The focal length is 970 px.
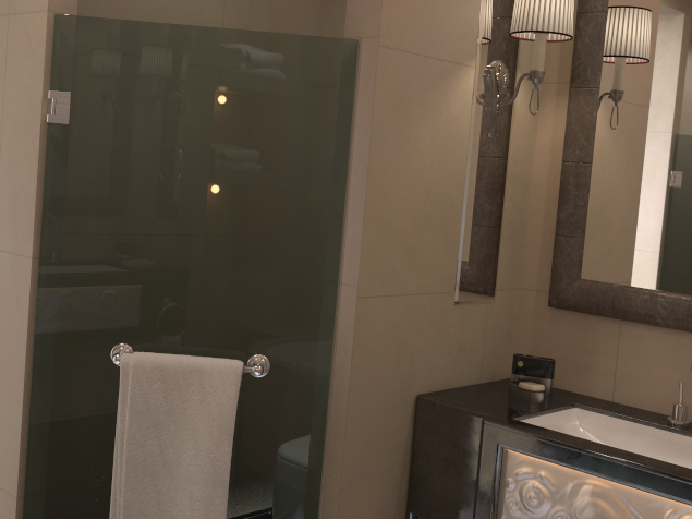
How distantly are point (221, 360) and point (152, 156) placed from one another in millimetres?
3517

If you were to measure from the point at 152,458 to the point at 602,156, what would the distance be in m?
1.52

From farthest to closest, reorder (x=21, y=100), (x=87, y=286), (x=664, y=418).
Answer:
1. (x=87, y=286)
2. (x=664, y=418)
3. (x=21, y=100)

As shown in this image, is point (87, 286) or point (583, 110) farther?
point (87, 286)

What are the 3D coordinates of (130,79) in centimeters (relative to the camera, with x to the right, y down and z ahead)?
(-131, -109, 580)

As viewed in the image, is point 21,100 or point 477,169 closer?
point 21,100

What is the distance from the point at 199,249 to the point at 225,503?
11.0 ft

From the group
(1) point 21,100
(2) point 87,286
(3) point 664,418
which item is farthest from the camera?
(2) point 87,286

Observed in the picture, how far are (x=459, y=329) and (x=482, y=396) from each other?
20 centimetres

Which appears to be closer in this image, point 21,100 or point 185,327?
point 21,100

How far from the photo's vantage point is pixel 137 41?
5827mm

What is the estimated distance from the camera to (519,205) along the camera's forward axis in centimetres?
297

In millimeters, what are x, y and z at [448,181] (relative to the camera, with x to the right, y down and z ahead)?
(285, -218, 2697)

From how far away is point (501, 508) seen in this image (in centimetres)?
249

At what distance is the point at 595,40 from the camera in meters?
2.82

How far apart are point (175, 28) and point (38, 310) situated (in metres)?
1.91

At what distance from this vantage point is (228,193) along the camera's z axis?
5753 mm

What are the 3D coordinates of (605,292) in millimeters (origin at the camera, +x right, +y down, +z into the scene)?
(747, 95, 2809)

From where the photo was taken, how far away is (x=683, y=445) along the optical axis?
256 centimetres

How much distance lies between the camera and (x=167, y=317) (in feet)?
18.4

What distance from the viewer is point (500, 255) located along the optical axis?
2932 mm

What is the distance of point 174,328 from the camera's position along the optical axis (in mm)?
5597

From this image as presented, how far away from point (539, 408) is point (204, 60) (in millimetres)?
3839
